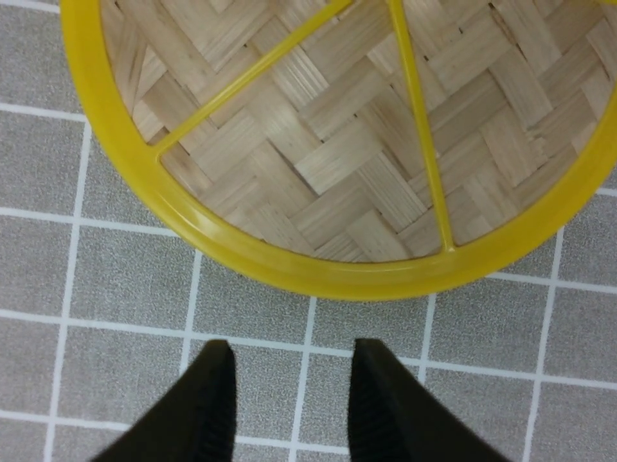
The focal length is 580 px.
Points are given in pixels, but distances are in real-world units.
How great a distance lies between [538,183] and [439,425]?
0.501 feet

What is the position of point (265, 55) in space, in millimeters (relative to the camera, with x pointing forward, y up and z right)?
(193, 58, -14)

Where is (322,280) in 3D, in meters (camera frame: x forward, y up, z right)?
(0.207, -0.018, 0.005)

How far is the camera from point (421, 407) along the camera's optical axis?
8.9cm

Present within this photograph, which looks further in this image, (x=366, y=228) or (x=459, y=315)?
(x=459, y=315)

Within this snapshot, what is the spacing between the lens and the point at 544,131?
0.21m

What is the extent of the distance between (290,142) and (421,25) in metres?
0.06

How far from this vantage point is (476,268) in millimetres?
214

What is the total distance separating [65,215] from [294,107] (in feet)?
0.32

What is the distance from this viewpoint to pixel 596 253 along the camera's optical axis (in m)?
0.24

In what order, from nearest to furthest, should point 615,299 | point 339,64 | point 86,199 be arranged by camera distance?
1. point 339,64
2. point 86,199
3. point 615,299

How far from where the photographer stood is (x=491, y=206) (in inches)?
8.35

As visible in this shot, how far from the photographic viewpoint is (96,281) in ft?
0.71

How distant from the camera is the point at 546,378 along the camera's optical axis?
9.45 inches

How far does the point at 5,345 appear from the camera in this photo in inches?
8.45

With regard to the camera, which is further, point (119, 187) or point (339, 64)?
point (119, 187)

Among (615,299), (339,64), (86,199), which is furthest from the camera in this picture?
(615,299)

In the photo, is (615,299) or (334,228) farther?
(615,299)

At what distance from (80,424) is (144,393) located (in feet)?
0.09

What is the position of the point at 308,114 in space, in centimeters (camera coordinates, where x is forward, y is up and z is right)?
(19.6, 3.9, 0.0)

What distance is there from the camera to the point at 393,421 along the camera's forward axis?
0.09 meters

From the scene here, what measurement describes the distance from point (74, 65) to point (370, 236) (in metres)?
0.12

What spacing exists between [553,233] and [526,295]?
0.101 ft
